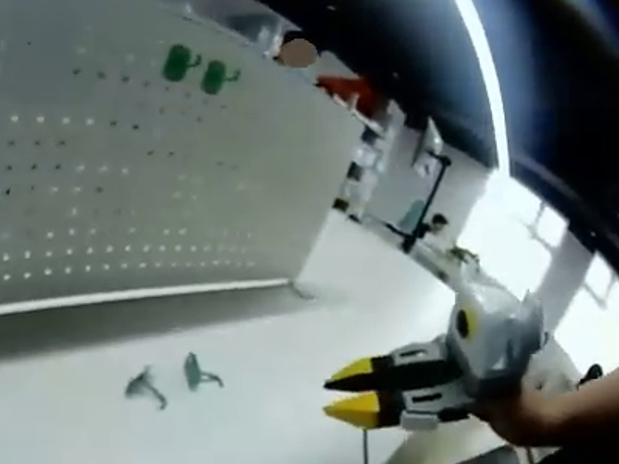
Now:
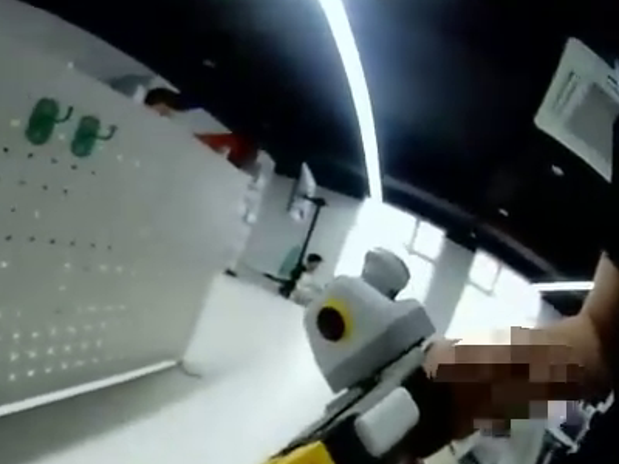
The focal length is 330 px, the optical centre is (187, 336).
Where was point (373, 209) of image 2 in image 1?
[500, 182]
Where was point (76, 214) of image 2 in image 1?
[201, 137]
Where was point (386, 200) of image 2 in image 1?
[513, 175]
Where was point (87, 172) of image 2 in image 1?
[216, 106]
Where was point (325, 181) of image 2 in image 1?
[452, 140]
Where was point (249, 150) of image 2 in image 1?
[379, 99]
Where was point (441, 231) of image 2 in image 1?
[564, 221]
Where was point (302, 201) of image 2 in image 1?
[428, 158]
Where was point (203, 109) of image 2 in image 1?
[330, 52]
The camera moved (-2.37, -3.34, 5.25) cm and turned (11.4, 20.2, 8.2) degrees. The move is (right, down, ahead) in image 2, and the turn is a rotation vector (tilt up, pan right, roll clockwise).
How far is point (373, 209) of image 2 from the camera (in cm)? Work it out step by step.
Match in image 1: (500, 182)
Lens distortion: too large to triangulate
Estimated depth ≈ 449.1 cm
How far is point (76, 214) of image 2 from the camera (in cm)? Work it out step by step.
Match in image 1: (201, 137)
Lens distortion: too large to triangulate
Estimated depth ≈ 30.6 cm
